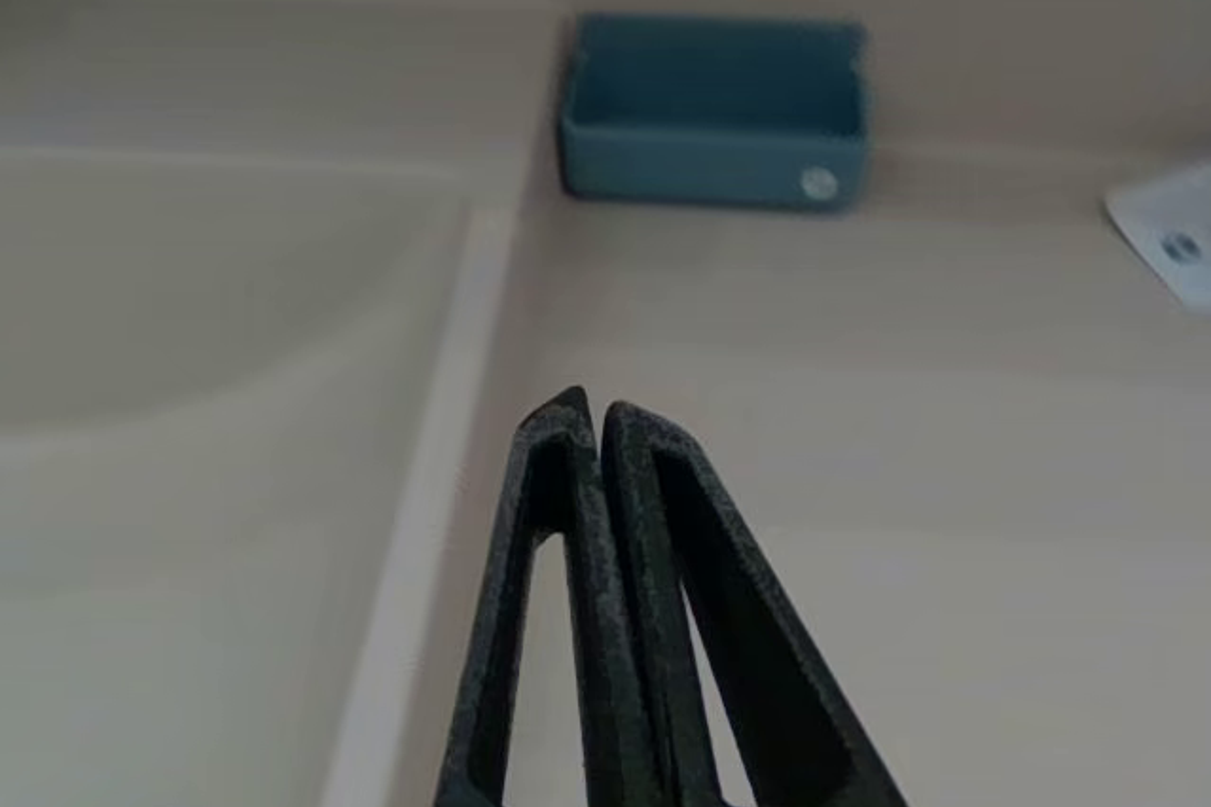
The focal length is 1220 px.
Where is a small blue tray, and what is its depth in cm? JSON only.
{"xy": [713, 116], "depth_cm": 49.6}
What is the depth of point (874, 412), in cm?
41.9
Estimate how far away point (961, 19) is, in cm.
46.1
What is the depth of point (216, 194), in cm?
43.2
